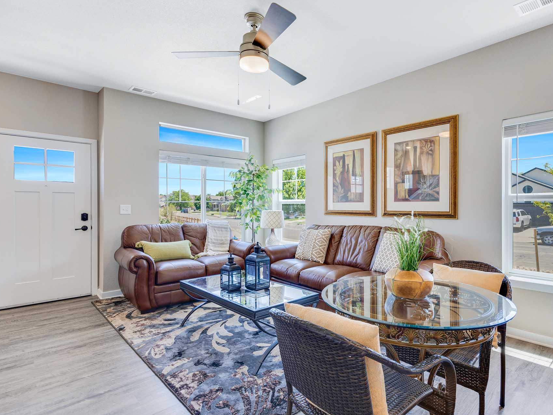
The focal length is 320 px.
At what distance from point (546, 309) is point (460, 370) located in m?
1.62

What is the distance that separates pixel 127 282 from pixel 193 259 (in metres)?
0.79

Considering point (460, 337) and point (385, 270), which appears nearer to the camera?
point (460, 337)

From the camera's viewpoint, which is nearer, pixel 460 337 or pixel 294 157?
pixel 460 337

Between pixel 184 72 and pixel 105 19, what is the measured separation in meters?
1.08

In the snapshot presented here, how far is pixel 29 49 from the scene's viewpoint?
354 cm

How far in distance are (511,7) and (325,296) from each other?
2.63 meters

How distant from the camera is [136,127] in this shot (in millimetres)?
4788

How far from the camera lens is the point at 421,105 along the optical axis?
3.54 meters

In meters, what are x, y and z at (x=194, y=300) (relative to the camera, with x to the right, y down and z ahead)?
(-1.02, 1.19, 4.27)

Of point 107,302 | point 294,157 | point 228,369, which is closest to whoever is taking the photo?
point 228,369

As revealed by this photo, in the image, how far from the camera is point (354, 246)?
3.91 m

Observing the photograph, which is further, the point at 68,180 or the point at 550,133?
the point at 68,180

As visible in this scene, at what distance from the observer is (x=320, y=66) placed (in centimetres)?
357

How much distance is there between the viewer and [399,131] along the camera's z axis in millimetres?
3764

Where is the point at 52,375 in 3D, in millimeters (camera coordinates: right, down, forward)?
(-1605, 1224, 2539)

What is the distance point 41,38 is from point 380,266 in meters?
3.96

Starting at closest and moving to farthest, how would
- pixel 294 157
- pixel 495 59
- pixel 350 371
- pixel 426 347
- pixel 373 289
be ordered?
pixel 350 371 → pixel 426 347 → pixel 373 289 → pixel 495 59 → pixel 294 157

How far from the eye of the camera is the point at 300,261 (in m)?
4.09

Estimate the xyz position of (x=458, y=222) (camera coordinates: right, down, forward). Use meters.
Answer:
(1.93, 0.16, 3.20)

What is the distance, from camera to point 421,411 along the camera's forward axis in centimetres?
188

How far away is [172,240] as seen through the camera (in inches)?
189

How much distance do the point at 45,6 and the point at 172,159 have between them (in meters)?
2.57
